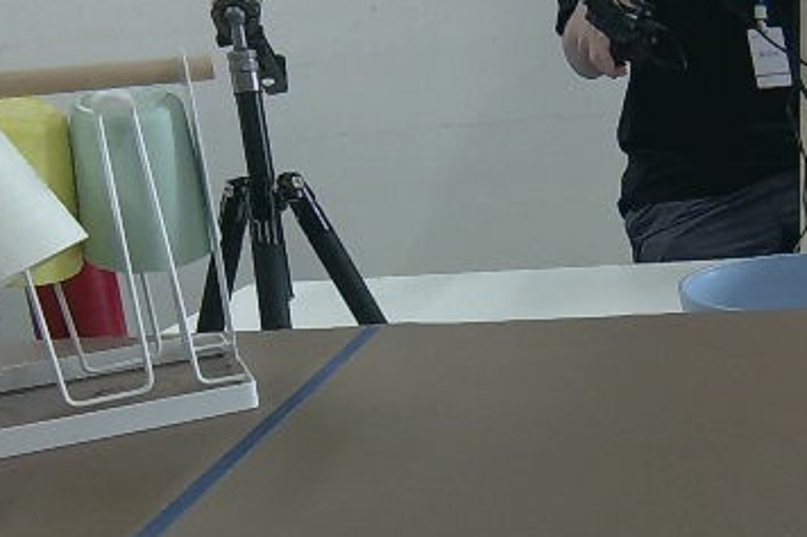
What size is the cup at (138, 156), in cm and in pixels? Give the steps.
Actual size: about 9.0 cm
Edge pixels: (131, 89), (152, 269)
Apparent size = sqrt((152 - 131)^2 + (269 - 89)^2) = 181 px
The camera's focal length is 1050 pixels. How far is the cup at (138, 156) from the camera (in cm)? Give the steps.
Depth = focal length * actual size / apparent size = 1050 * 9.0 / 181 = 52.2 cm
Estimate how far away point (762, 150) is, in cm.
154.2
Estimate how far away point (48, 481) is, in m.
0.467
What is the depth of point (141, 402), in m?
0.523
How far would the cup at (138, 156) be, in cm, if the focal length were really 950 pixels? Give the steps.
Depth = focal length * actual size / apparent size = 950 * 9.0 / 181 = 47.2 cm
